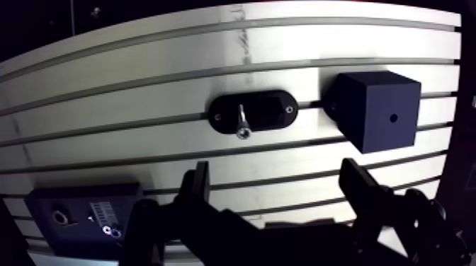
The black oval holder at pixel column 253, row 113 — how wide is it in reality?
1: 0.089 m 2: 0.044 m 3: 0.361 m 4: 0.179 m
2: 0.044 m
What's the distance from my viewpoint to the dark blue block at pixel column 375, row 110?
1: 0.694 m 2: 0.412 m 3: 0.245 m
3: 0.245 m
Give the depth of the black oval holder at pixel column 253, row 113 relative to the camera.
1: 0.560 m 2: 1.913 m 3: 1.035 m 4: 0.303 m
4: 0.303 m
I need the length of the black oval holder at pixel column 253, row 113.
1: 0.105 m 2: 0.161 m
1: 0.105 m
